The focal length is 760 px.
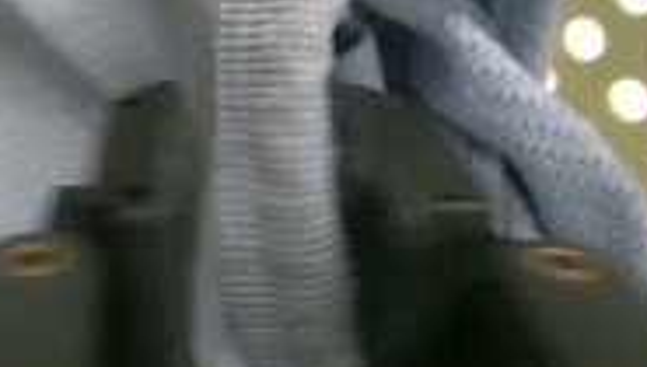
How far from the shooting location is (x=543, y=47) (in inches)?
5.86

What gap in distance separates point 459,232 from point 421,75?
7.1 centimetres

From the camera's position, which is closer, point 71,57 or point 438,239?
point 438,239

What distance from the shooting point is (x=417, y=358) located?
3.40 inches

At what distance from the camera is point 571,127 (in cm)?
14.5

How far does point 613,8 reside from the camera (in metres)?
0.153

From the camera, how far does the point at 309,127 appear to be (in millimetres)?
94

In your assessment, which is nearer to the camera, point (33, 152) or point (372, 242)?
point (372, 242)

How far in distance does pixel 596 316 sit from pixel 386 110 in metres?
0.044

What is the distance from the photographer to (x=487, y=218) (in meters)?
0.084

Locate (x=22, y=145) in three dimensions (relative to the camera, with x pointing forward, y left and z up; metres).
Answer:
(0.130, 0.054, 0.007)

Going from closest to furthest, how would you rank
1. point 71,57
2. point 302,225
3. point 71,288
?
1. point 71,288
2. point 302,225
3. point 71,57

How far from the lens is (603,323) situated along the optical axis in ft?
0.235

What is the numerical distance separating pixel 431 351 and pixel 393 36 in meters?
0.077

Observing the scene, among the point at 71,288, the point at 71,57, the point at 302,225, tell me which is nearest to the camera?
the point at 71,288

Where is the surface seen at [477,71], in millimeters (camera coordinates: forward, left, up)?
(143, -27, 20)

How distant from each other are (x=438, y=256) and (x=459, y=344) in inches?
0.45

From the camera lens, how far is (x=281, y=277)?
9.3 cm

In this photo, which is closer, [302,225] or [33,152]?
[302,225]

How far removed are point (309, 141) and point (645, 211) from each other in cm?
8.2

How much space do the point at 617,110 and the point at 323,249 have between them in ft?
0.300

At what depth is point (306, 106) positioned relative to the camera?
0.310ft

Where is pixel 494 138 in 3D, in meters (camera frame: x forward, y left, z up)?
(0.146, -0.031, 0.008)
